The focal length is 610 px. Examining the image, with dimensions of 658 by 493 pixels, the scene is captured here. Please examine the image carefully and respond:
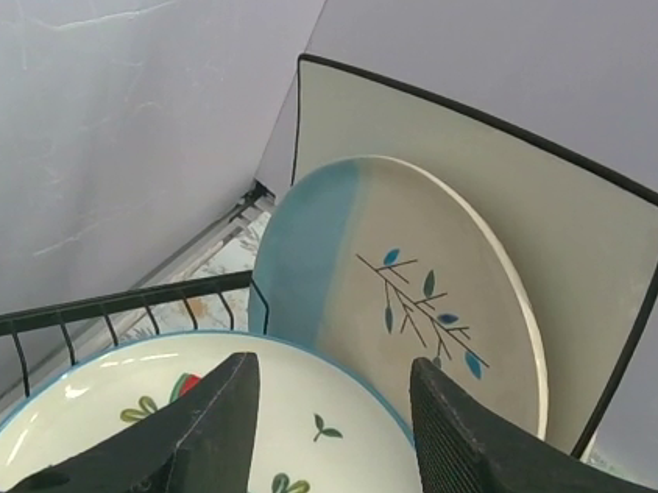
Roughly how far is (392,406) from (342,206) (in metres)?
0.103

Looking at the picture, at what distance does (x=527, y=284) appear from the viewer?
0.252 m

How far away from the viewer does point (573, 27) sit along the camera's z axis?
56.3 cm

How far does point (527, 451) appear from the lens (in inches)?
3.32

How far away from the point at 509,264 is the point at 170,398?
180 millimetres

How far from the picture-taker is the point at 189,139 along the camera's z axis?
571 millimetres

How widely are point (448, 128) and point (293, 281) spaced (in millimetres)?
126

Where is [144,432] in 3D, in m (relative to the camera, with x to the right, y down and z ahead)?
(-0.028, 0.029, 0.092)

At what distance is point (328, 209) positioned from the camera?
32.1cm

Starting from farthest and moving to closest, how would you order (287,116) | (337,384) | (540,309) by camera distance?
1. (287,116)
2. (337,384)
3. (540,309)

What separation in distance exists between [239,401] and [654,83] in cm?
56.0

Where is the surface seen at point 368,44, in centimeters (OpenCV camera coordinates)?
(4.2, -21.1, 65.9)

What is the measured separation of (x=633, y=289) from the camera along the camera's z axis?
217 mm

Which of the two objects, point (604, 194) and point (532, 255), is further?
point (532, 255)

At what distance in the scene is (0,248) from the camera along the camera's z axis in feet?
1.366

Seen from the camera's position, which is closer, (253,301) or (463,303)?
(463,303)

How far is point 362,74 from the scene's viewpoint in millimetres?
308

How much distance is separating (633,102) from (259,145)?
40.9cm

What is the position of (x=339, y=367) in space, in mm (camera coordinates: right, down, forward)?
(5, 63, 313)

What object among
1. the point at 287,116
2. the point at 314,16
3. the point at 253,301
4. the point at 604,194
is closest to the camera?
the point at 604,194

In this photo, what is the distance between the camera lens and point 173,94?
0.496m

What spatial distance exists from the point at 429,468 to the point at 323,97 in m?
0.251

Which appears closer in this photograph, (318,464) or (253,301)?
(318,464)
